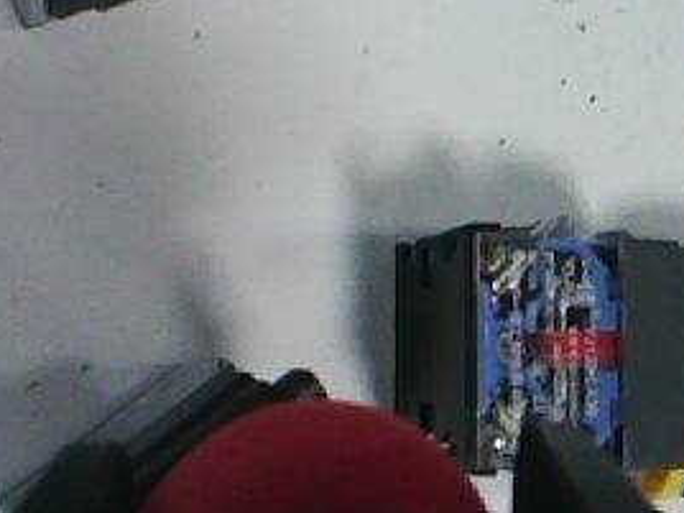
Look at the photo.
Which object lies further away from the lens, point x=585, y=322 or point x=516, y=121? Answer: point x=516, y=121
From where this photo was taken, how far away is point x=44, y=379 in cm? Just the number. Answer: 18.7
Is point x=215, y=356 less than 40 cm from the camera? (yes/no) Answer: yes
What's the as-the-crow-flies distance from point x=19, y=261 to point x=585, y=322 in cm? Just the number. Answer: 8.4
what is distance of point x=187, y=310 to the camera
Measure in cm. Just the number. Answer: 19.5
please estimate depth for point x=19, y=261
Measure in cm. Just the number. Answer: 18.7
